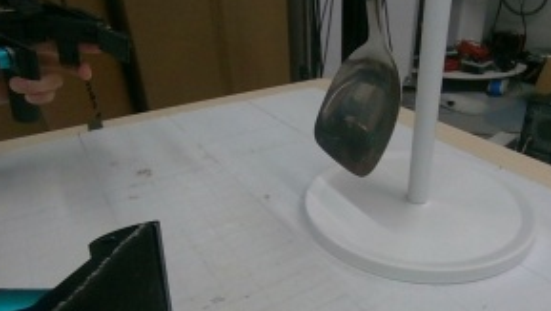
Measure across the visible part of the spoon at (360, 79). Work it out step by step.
Actual span ≈ 5.0 cm
Endpoints: (339, 71), (399, 95)
Apparent span = √((399 - 339)² + (95 - 71)²) = 65 px
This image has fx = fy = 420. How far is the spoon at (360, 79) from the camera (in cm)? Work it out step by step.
Distance from the camera = focal length × actual span / apparent span = 420 × 5.0 / 65 = 32.3 cm
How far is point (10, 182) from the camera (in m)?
0.469
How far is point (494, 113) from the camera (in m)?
2.948
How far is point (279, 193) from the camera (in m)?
0.426
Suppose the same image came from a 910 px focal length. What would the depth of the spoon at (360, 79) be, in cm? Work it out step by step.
Distance from the camera = focal length × actual span / apparent span = 910 × 5.0 / 65 = 70.0 cm
